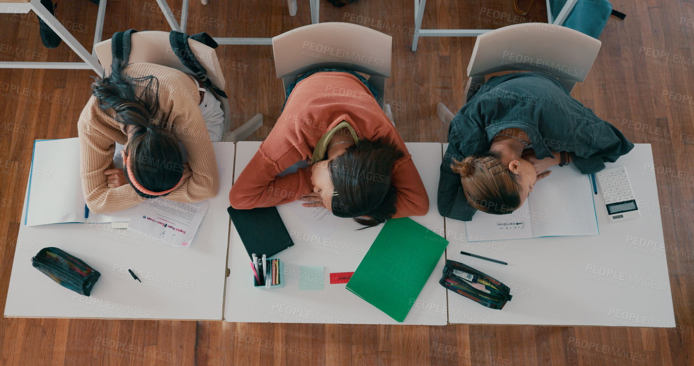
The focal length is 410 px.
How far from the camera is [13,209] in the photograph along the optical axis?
7.62 feet

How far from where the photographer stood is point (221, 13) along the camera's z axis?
8.76 ft

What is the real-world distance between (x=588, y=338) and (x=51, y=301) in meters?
2.46

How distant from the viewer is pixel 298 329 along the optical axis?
219 cm

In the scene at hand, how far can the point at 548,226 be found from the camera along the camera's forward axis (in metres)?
1.53

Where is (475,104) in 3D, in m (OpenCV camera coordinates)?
(0.47, -0.29, 1.51)

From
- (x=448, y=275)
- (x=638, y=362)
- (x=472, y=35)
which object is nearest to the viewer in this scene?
(x=448, y=275)

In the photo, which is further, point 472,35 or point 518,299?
point 472,35

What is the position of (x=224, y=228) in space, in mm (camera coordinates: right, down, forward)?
(-469, 173, 1571)

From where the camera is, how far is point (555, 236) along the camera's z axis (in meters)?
1.54

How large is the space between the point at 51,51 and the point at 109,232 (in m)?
1.72

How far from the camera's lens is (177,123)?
1.51 m

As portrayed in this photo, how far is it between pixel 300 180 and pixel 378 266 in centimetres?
43

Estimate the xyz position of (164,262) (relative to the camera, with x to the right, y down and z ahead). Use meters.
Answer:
(-0.68, 0.29, 1.53)

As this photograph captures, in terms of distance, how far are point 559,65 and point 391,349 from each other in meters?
1.56

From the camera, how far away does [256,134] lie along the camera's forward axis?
2.43m

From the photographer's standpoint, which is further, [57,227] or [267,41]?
[267,41]

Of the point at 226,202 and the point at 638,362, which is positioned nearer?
the point at 226,202

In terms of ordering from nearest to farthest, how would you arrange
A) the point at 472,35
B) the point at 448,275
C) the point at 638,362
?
the point at 448,275
the point at 638,362
the point at 472,35

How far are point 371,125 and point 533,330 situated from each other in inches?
59.4

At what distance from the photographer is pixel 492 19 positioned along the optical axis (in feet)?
8.73

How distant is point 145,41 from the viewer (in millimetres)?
1550

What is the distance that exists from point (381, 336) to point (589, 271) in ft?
3.56
